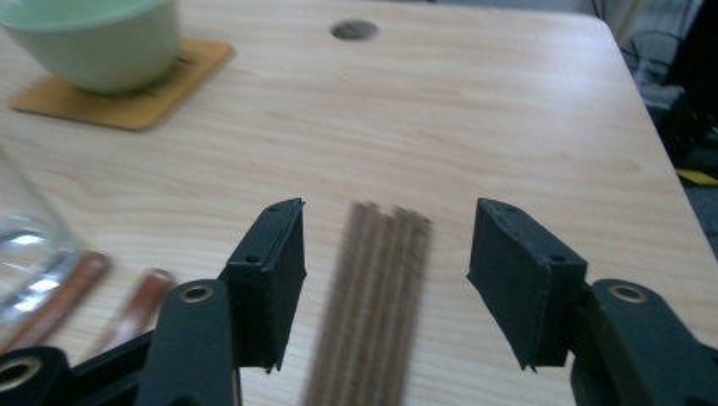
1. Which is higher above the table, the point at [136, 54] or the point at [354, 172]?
It's the point at [136, 54].
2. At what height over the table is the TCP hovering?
I'd estimate 7.6 cm.
